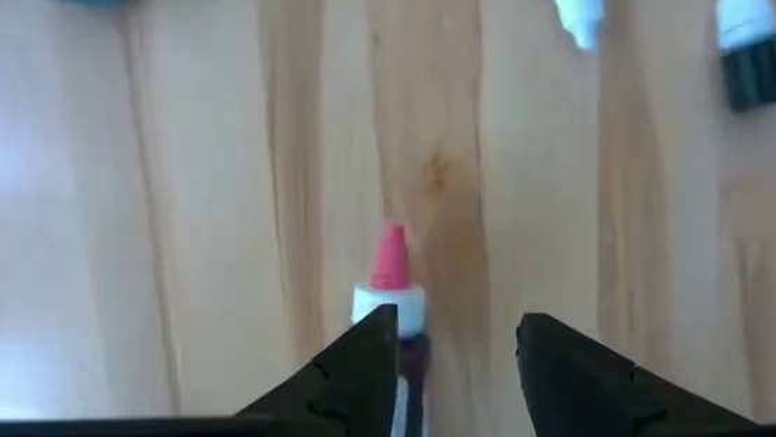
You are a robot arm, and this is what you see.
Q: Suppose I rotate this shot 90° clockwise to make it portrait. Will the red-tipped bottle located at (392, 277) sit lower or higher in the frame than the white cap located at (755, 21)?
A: higher
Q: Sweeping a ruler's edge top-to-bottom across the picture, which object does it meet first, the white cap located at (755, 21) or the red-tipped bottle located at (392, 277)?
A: the white cap
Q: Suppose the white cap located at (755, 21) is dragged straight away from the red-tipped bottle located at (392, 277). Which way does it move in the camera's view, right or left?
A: right
